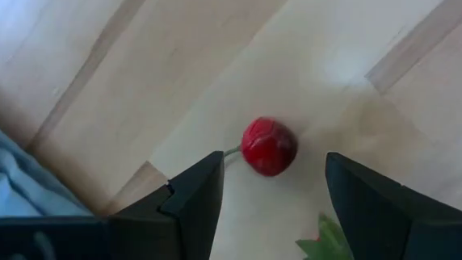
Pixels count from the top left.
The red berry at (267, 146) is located 12 mm from the end effector's fingertips.
